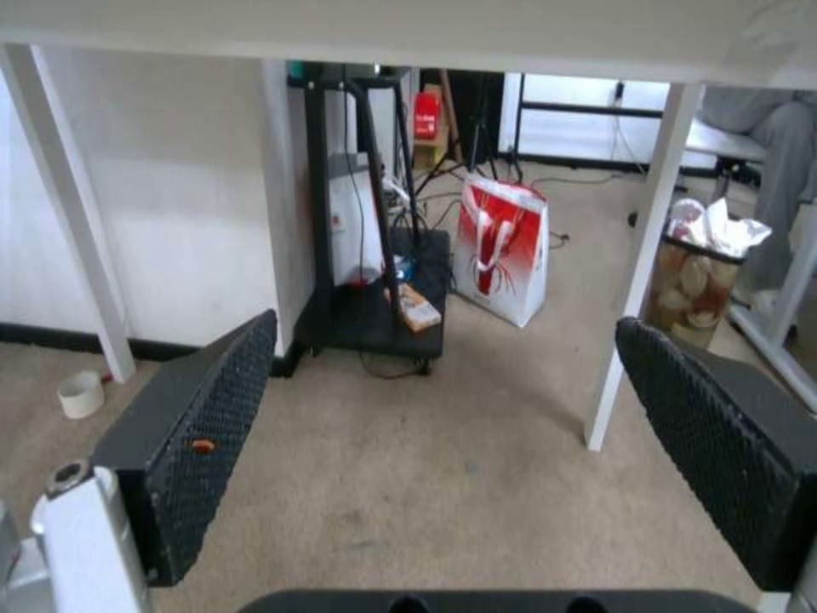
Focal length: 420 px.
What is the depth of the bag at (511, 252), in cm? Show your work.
Physical size ≈ 31.1 cm
Edge pixels: (456, 245), (547, 258)
Size in the image = √((547 - 456)² + (258 - 245)²) = 92 px
Depth = focal length × physical size / size in the image = 420 × 31.1 / 92 = 142.0 cm
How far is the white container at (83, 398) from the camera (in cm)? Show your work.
Physical size ≈ 10.2 cm
Edge pixels: (74, 374), (89, 414)
Size in the image = √((89 - 74)² + (414 - 374)²) = 43 px
Depth = focal length × physical size / size in the image = 420 × 10.2 / 43 = 99.6 cm
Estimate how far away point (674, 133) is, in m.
0.665
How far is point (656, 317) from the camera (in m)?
1.179
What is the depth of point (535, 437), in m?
1.012
